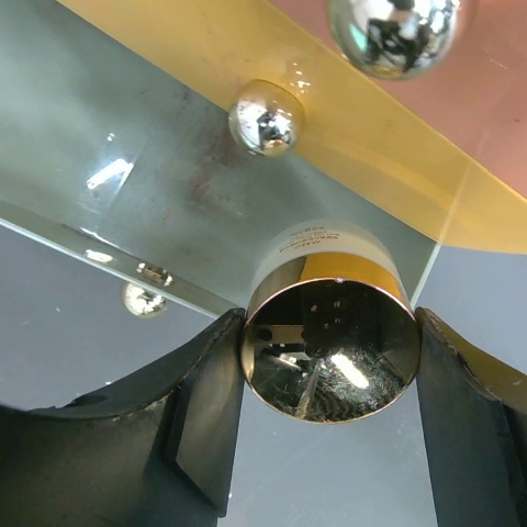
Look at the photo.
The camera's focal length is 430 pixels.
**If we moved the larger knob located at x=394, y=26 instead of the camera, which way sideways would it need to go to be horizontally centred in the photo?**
left

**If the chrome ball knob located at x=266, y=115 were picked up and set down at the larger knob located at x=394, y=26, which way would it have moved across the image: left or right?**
right

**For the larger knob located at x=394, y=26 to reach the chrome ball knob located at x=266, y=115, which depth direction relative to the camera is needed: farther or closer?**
farther

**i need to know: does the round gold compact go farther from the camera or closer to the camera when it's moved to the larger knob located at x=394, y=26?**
closer

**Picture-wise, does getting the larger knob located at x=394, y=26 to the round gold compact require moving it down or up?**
down

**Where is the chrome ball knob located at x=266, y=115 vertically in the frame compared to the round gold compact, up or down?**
up

